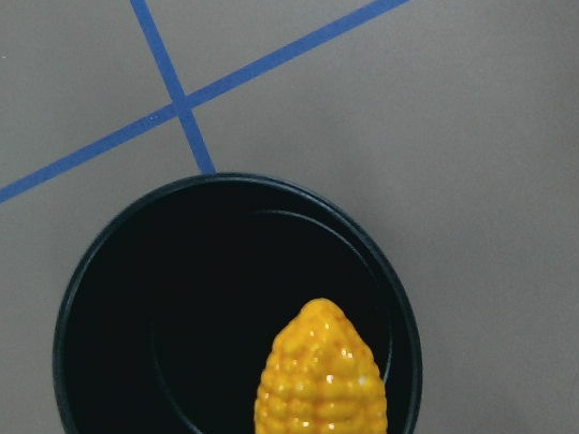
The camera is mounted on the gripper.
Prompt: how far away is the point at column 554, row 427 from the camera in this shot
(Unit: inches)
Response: About 11.0 in from the camera.

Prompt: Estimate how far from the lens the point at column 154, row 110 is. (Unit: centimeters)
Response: Somewhere near 33.5 cm.

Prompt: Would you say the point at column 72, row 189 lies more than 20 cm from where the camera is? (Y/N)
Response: Y

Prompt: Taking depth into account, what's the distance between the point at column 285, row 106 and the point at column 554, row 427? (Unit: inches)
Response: Roughly 9.6 in in a straight line.

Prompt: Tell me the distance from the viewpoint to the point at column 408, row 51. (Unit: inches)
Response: 12.1 in from the camera.

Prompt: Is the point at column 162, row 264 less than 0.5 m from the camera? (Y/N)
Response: Y

